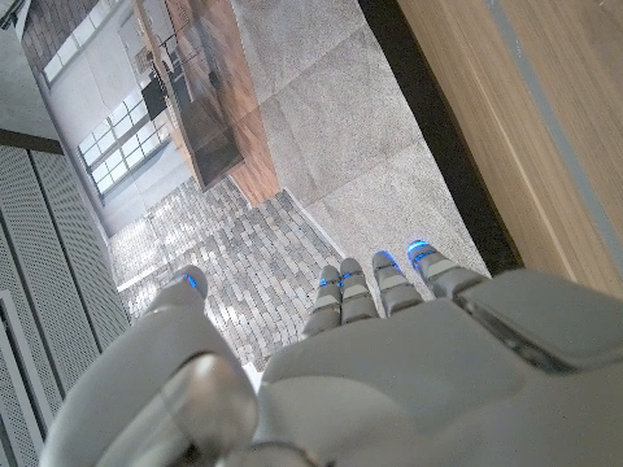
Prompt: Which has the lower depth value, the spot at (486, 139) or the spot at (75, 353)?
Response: the spot at (486, 139)

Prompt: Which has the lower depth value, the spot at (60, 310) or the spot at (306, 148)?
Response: the spot at (306, 148)

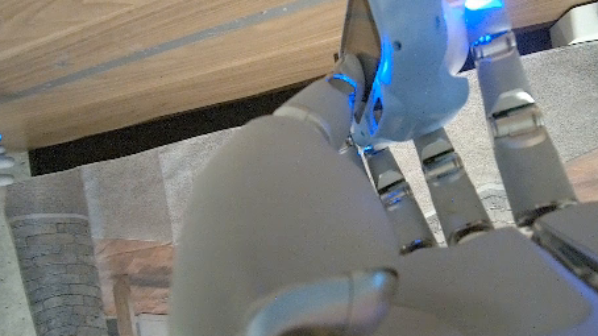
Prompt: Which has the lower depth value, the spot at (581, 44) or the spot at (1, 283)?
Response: the spot at (581, 44)

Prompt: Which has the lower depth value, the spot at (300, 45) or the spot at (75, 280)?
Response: the spot at (300, 45)

